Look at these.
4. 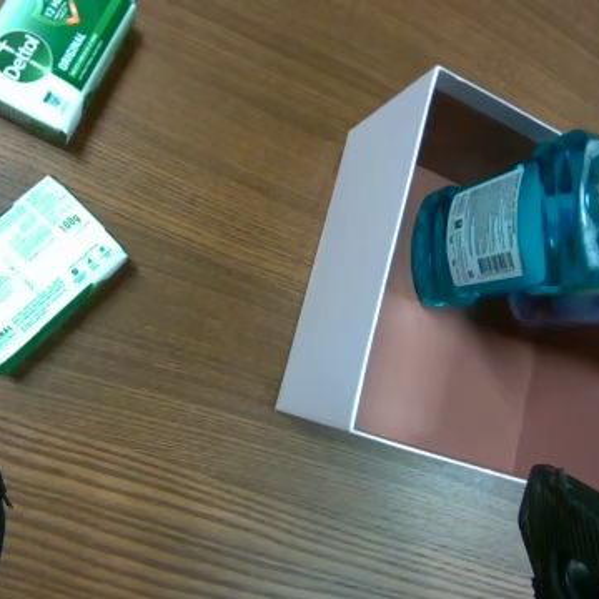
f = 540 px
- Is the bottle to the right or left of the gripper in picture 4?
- right
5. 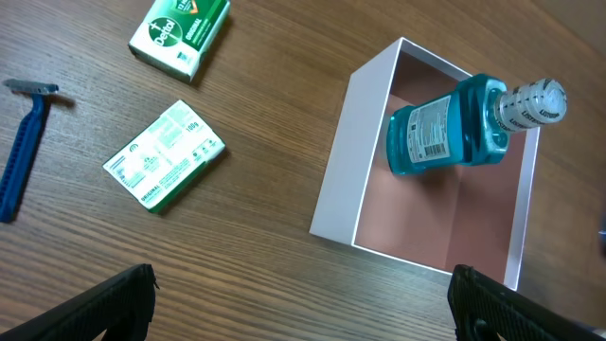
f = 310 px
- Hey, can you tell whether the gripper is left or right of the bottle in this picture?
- left
